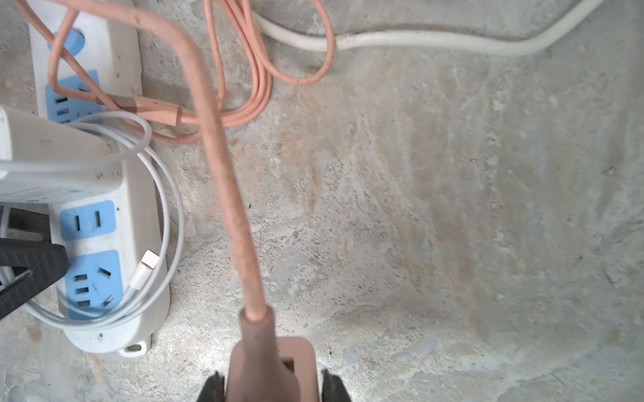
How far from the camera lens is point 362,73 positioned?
18.2cm

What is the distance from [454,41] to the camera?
7.02 inches

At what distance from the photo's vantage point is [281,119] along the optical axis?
183 millimetres

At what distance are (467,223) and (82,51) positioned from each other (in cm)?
21.5

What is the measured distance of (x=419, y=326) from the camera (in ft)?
0.567

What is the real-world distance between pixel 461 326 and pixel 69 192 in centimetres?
19.8

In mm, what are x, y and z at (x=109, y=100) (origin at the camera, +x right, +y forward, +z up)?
(-110, 158, 48)

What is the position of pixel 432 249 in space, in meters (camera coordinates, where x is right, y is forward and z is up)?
(0.053, 0.175, -0.023)

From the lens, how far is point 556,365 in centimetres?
16.8

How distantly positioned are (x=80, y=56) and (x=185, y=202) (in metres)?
0.091

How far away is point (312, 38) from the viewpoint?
17.6cm

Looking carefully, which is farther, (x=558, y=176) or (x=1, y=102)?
(x=1, y=102)

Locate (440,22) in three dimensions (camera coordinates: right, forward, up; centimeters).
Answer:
(5.8, 18.0, 8.4)

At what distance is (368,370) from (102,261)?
5.76 inches

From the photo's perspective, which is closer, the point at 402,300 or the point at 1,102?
the point at 402,300

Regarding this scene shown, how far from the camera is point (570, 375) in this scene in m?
0.167

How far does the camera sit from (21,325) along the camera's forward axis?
18.8cm

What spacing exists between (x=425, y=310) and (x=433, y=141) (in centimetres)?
8.0

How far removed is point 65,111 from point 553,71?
0.814 ft

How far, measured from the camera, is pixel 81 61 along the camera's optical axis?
0.529ft
